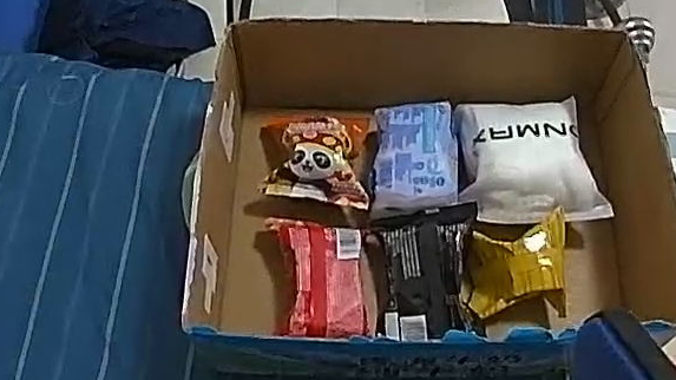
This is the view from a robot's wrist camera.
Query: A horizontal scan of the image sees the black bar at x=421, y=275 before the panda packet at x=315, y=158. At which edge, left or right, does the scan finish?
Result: left
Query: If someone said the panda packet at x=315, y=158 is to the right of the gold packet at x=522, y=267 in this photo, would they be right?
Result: no
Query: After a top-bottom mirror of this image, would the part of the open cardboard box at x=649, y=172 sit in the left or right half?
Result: right
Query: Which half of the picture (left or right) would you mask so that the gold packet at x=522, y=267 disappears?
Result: right
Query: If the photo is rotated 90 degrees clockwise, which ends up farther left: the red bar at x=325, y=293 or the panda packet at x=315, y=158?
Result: the red bar
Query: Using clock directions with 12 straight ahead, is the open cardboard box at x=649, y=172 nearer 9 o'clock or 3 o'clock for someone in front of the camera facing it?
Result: 9 o'clock
